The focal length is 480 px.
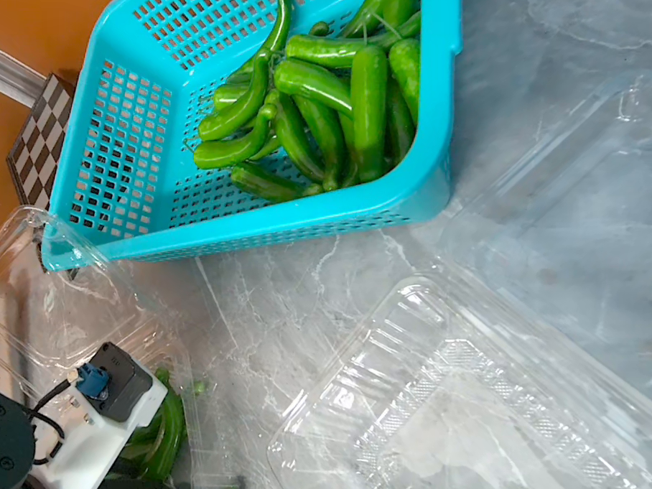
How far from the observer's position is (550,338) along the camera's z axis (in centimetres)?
27.0

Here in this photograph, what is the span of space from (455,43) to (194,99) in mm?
347

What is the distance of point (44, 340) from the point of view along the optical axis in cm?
54.2

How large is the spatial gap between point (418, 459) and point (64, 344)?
0.424 m

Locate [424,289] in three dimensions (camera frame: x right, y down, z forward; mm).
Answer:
(54, 25, 311)

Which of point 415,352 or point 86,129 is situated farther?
point 86,129

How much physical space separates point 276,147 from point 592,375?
0.807 ft

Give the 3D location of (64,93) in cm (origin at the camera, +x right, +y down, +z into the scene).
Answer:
(-37.0, -20.1, 62.1)

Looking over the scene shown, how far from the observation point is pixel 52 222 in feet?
1.283

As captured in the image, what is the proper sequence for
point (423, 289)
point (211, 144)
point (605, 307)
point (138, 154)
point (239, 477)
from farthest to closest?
point (138, 154), point (211, 144), point (239, 477), point (423, 289), point (605, 307)

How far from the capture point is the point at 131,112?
1.541ft

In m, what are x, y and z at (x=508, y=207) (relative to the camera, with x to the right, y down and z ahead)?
(0.096, -0.019, 0.300)

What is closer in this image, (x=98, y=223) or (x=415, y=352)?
(x=415, y=352)

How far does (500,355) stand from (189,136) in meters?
0.350

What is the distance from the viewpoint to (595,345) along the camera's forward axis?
26.1cm

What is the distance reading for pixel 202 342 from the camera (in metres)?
0.396

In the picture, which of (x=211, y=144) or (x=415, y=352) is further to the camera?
(x=211, y=144)

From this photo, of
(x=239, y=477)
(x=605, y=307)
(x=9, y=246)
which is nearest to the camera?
(x=605, y=307)

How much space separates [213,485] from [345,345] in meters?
0.142

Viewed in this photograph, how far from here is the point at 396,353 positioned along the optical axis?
30.7 centimetres

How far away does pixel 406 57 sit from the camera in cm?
31.5

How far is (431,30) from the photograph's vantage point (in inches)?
9.10
